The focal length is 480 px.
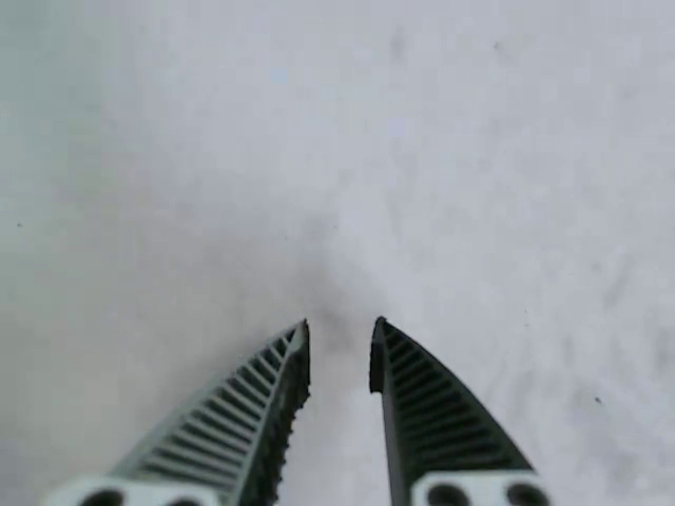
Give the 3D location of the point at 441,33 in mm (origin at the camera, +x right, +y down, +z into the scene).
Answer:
(31, -65, 141)

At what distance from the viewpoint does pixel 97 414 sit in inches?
5.80

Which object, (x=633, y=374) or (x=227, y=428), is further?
(x=633, y=374)

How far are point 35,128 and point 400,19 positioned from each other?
11.6 cm

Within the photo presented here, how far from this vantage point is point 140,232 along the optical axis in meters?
0.15

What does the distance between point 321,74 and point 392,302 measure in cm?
7.2

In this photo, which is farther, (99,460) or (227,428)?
(99,460)

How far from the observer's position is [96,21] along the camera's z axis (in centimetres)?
14.5

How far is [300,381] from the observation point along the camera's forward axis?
0.12 metres

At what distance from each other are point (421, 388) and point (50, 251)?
0.12 meters

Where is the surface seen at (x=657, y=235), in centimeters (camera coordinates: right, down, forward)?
(9.3, -0.5, 13.9)

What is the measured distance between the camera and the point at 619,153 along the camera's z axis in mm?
139

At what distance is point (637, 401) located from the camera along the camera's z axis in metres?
0.14

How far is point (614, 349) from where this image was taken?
140mm

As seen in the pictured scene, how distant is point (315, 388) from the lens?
0.14m

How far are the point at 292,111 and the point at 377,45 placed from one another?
1.24 inches

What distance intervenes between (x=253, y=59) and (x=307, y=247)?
5.9cm

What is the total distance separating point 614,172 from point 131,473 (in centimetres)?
14.3

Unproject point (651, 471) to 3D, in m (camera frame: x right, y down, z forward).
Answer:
(0.093, 0.064, 0.140)

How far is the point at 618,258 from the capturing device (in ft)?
0.46
